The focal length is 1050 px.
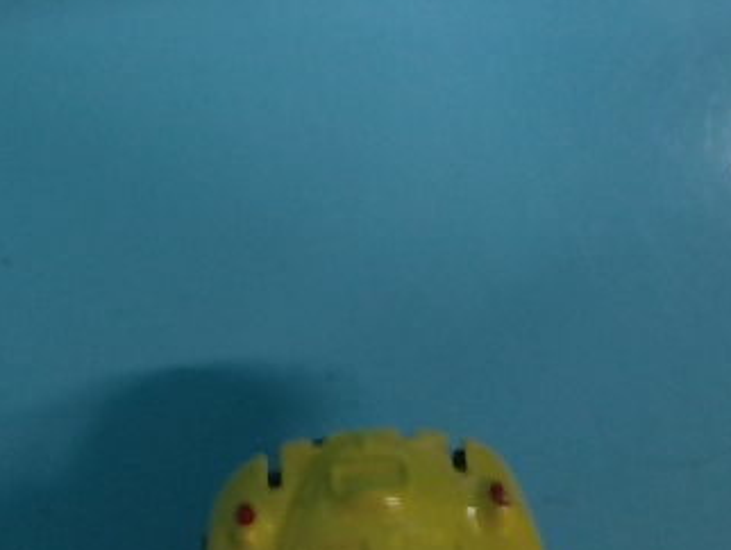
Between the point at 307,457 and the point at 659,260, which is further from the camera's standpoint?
the point at 659,260

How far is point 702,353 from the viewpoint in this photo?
0.18 m

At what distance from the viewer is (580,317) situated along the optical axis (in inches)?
6.97

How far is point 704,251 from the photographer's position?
0.18m

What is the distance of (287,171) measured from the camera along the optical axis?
168 mm

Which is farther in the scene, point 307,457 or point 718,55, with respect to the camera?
point 718,55

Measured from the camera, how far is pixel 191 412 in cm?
17.5

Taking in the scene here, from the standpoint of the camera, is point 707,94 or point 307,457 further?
point 707,94

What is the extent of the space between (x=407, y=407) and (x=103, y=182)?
0.06m

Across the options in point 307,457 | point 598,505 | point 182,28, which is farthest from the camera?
point 598,505

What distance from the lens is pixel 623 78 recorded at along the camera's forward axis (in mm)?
169

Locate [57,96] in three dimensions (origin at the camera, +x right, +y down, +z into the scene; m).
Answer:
(-0.049, -0.028, 0.162)

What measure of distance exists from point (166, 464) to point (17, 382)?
0.03m

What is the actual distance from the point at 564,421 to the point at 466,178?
4.4 centimetres

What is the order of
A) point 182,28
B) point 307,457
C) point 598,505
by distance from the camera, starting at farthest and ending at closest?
point 598,505 → point 182,28 → point 307,457

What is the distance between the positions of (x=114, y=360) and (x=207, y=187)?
33mm

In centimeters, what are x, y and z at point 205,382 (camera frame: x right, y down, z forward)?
(-2.7, 1.8, 17.5)

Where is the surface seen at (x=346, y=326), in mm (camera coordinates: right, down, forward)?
(-3, 8, 174)

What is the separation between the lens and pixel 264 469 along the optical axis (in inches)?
5.39

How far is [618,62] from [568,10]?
0.01 m

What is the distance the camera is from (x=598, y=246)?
17.5 cm

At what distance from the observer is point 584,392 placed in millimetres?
180

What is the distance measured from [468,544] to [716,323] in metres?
0.07
